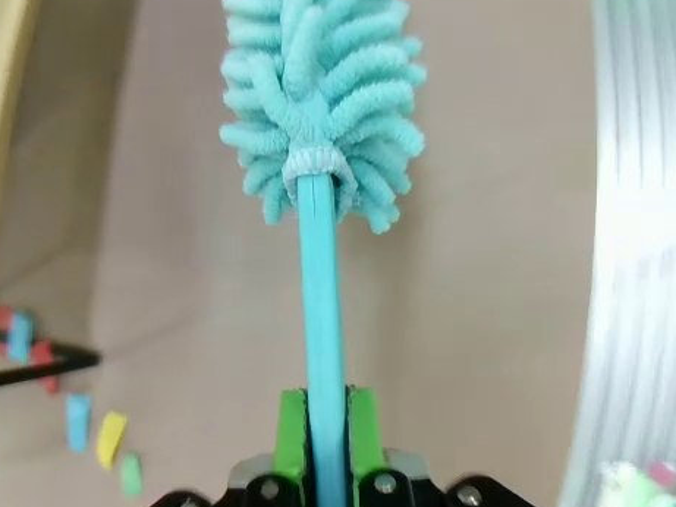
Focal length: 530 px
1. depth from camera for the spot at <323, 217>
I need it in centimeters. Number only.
13.3
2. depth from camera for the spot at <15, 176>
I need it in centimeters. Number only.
45.0
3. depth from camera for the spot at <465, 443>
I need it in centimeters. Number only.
38.3
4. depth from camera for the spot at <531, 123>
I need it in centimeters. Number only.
39.3
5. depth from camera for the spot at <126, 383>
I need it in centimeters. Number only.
41.9
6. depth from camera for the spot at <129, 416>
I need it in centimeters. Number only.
41.7
